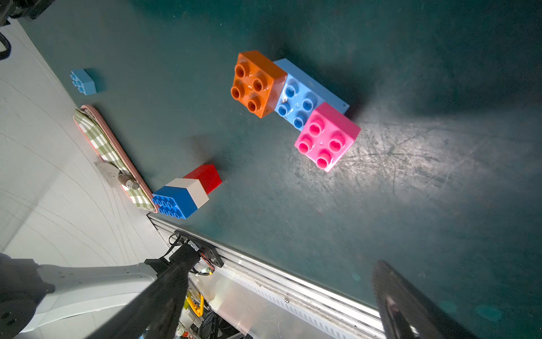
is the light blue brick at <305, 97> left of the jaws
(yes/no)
no
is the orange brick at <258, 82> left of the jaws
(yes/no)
yes
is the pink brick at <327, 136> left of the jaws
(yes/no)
no
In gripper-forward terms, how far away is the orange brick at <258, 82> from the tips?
roughly 8 centimeters
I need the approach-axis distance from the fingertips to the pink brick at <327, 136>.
roughly 6 centimeters
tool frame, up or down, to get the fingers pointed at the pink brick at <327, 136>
up
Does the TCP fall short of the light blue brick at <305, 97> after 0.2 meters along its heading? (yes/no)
no
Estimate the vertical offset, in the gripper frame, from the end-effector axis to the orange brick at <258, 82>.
8 centimeters up
